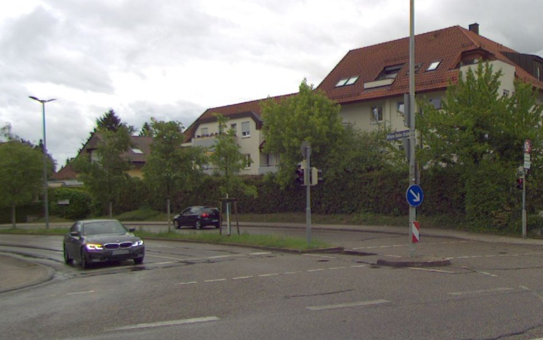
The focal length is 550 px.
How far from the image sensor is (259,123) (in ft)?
133

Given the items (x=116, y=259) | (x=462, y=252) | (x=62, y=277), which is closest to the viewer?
(x=62, y=277)

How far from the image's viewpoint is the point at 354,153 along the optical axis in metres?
35.1

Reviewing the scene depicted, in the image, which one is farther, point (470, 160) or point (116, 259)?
point (470, 160)

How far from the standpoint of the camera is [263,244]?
66.1ft

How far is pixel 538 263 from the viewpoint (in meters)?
13.8

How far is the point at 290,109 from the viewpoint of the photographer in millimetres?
40577

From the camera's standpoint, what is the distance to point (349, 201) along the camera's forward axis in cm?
3502

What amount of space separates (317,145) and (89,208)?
33.1 metres

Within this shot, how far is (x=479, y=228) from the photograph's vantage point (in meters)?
25.8

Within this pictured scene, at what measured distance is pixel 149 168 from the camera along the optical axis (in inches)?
1154

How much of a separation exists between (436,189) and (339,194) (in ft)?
25.9

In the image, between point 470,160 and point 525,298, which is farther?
point 470,160

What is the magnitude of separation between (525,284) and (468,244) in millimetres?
9739

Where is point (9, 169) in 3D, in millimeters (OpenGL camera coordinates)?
(-18022, -11, -40576)

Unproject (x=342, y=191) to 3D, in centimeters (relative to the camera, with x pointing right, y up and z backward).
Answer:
(460, -137, -3524)

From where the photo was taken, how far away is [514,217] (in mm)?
25079

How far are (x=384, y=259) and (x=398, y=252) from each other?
528mm

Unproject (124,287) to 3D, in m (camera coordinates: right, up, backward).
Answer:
(-2.82, -2.18, -10.99)

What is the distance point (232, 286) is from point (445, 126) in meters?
23.1

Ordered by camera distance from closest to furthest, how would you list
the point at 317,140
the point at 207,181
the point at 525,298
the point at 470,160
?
the point at 525,298, the point at 470,160, the point at 317,140, the point at 207,181

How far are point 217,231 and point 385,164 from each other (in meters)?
12.2

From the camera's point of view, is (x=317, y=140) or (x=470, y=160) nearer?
(x=470, y=160)
